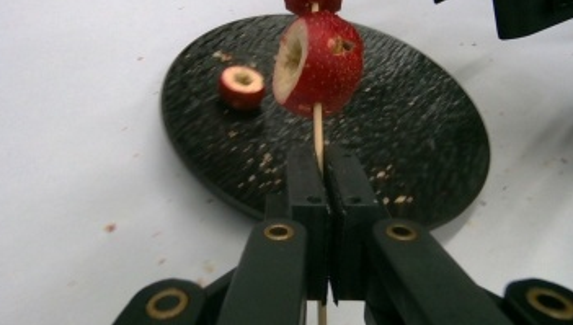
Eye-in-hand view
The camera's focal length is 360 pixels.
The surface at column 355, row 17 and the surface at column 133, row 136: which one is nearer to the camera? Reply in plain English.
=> The surface at column 133, row 136 is closer.
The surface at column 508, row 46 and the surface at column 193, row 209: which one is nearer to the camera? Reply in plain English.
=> The surface at column 193, row 209 is closer.
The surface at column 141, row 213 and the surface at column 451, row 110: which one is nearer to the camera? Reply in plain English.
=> The surface at column 141, row 213 is closer.
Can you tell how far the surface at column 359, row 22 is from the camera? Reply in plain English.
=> Close to 13.9 in.
